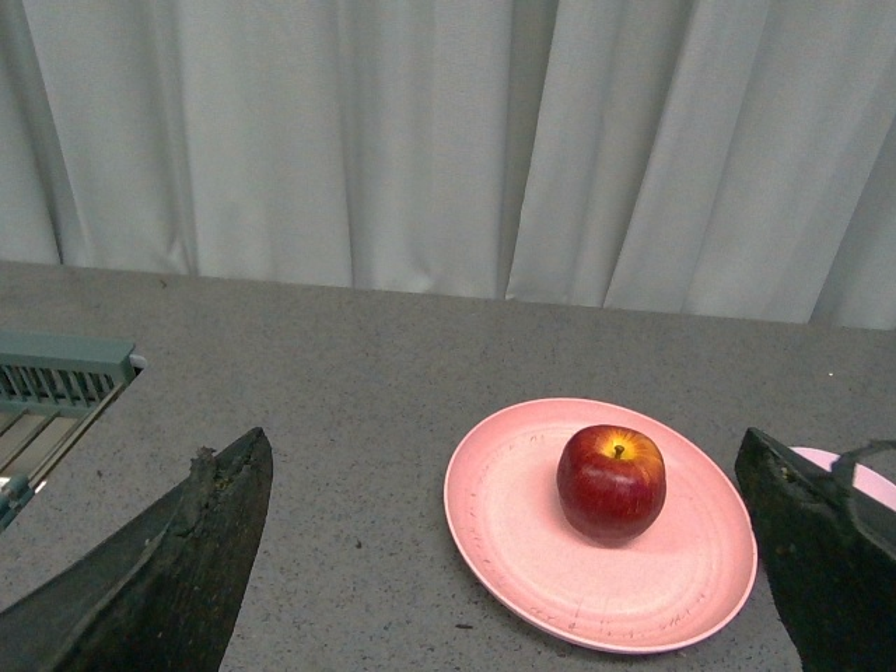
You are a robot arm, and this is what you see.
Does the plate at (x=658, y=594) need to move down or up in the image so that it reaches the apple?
up
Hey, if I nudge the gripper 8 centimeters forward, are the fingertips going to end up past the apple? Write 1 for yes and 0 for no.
0
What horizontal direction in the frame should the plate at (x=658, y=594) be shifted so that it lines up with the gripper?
left
